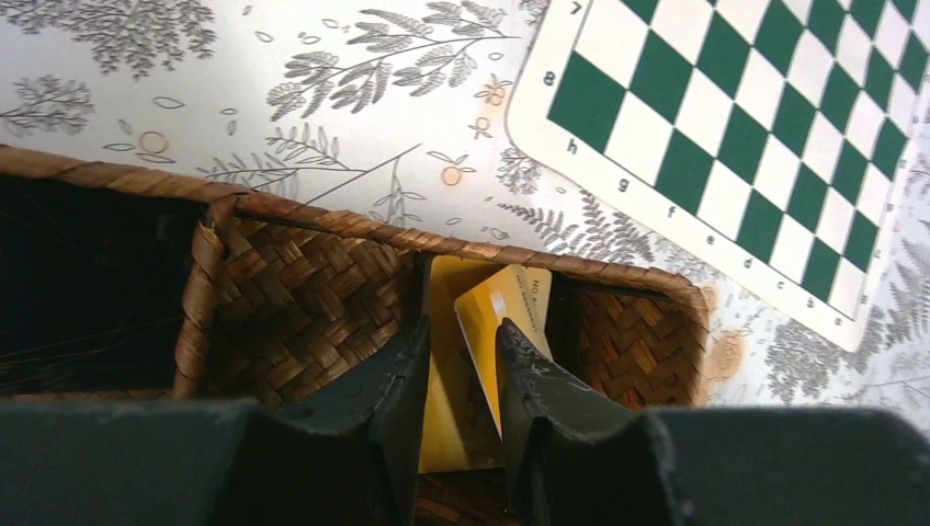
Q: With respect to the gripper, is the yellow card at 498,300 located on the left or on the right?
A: right
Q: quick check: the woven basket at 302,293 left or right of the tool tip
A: left
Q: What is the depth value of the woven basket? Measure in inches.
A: approx. 6.7 inches
